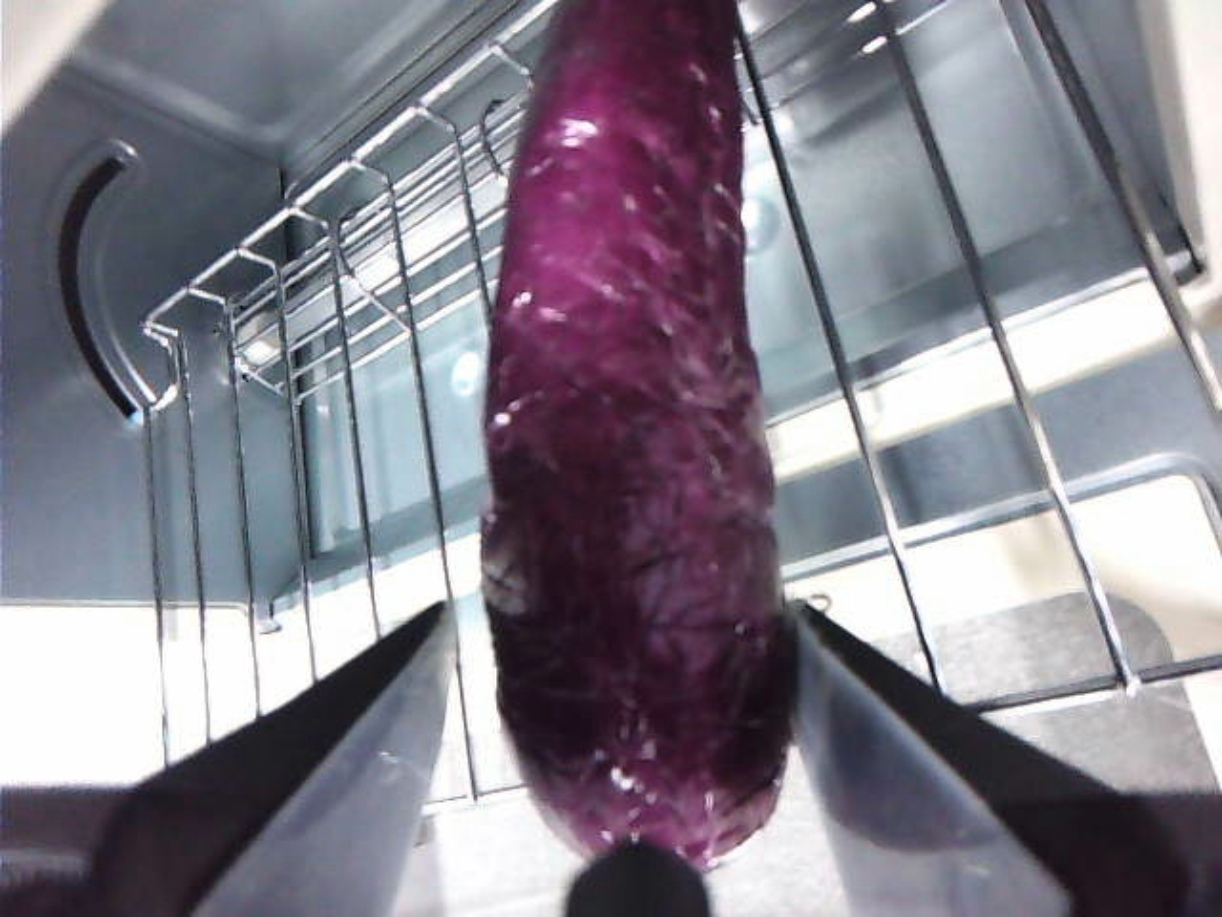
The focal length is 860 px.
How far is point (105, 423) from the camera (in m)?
0.252
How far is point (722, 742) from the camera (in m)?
0.106
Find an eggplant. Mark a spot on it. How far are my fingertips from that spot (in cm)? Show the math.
Where the fingertips would meet: pixel (633, 662), depth ≈ 12.3 cm
Eggplant: pixel (632, 478), depth ≈ 10.8 cm
Forward = object depth − fingertip depth = 10.8 − 12.3 = -1.5 cm
Right of the fingertips ≈ 0.0 cm
Down from the fingertips ≈ -2.7 cm
Total distance = √(forward² + right² + down²) = √((-1.5)² + 0.0² + (-2.7)²) = 3.1 cm
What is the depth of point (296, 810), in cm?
7.9
